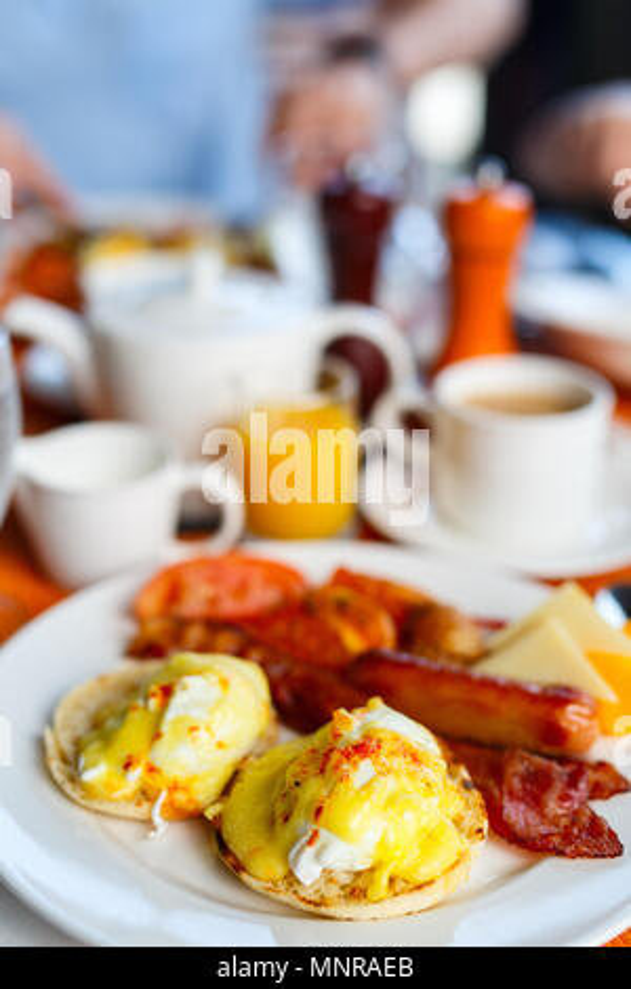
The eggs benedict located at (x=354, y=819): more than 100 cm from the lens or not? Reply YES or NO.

NO

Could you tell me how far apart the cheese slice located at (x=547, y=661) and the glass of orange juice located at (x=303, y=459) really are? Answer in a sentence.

It comes to 19.6 cm.

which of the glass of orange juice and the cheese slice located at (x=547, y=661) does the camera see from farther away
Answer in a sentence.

I think the glass of orange juice.

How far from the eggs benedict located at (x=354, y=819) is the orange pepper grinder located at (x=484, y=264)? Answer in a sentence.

It comes to 44.9 cm.

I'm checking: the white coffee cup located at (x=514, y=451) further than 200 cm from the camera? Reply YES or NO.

NO

